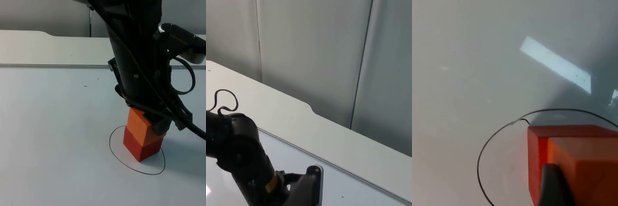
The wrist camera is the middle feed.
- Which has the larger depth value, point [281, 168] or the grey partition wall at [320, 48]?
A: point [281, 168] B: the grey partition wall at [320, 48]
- B
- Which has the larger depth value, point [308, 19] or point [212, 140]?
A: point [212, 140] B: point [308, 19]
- B
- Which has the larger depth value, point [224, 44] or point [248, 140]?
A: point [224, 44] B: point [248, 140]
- A
